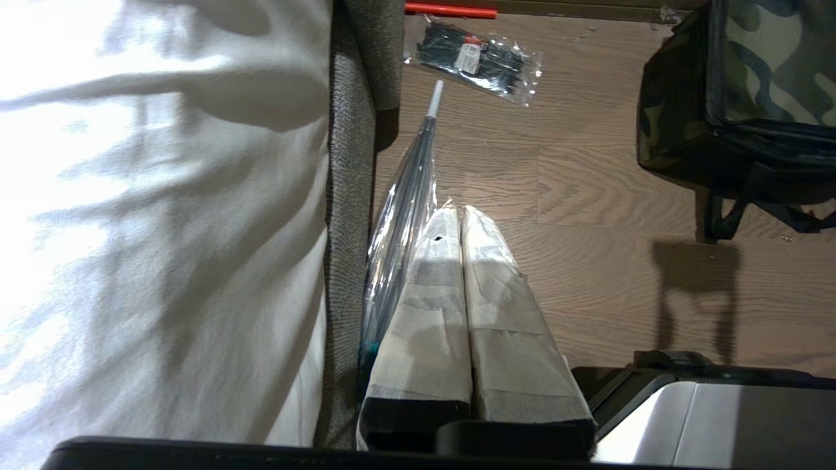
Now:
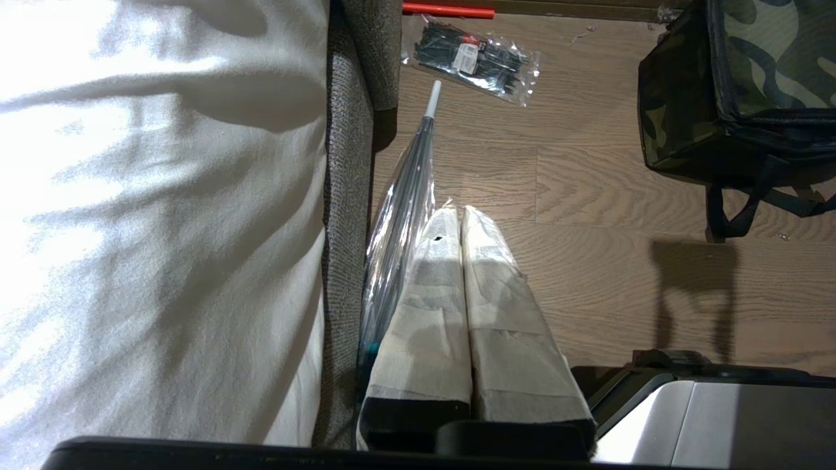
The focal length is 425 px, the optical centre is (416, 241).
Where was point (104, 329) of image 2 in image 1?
[108, 327]
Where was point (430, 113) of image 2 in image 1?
[432, 113]
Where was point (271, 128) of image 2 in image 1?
[274, 128]
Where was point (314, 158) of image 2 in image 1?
[316, 158]
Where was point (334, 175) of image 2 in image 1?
[336, 175]
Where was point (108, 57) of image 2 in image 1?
[112, 55]
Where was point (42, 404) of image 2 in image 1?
[46, 402]
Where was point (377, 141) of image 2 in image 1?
[379, 141]
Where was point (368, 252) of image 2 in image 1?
[370, 251]
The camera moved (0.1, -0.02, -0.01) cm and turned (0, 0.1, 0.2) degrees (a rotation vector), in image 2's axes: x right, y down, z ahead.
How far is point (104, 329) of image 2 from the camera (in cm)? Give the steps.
In image 1: (108, 327)
Lens distortion: small
With the camera's turn undone = (108, 327) rotated by (0, -0.1, -0.2) degrees = (107, 328)
Shift in x = 107 - 104 = 3 px, too small to triangulate
Depth ≈ 13.2 cm
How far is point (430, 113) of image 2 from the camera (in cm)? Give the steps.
In image 1: (432, 113)
Lens distortion: small
With the camera's turn undone = (432, 113) rotated by (0, -0.1, -0.2) degrees = (431, 113)
Shift in x = 431 - 430 = 1 px, too small to triangulate
Depth ≈ 69.4 cm
